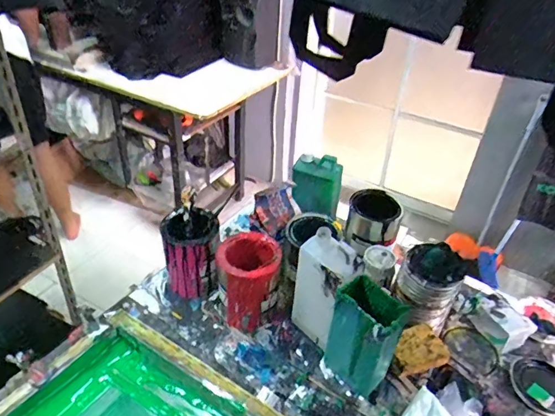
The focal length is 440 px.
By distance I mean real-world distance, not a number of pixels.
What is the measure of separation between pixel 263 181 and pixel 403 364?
6.317 feet

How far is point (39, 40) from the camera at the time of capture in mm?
1996

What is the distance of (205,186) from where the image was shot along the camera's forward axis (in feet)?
7.705

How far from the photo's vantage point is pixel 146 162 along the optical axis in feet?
7.562

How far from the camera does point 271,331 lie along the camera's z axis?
0.800m

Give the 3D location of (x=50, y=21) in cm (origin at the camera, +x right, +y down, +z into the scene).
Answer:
(-101.5, -83.7, 199.4)

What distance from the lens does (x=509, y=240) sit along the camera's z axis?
212.1cm

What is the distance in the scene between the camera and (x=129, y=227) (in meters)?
2.359

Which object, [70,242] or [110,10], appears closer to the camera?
[110,10]

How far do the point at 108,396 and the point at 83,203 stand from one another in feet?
5.585

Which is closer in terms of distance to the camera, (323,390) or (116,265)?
(323,390)

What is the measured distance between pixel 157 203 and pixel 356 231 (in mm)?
1490

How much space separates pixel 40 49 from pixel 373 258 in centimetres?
187.7

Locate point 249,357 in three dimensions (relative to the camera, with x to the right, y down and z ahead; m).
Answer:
(-0.050, 0.264, 0.777)

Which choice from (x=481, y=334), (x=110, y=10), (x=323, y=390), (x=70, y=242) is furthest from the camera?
(x=70, y=242)

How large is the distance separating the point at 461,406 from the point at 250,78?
1.817 metres

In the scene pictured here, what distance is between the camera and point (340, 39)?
26.21 inches

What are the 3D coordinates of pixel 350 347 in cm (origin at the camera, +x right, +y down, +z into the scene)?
(11.8, 22.4, 70.6)

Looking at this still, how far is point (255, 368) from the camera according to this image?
0.763 meters

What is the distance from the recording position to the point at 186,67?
2.147 metres

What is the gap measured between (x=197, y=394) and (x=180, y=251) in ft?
0.825

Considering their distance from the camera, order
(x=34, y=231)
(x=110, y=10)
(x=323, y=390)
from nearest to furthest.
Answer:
(x=323, y=390), (x=34, y=231), (x=110, y=10)

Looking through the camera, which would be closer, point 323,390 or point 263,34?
point 323,390
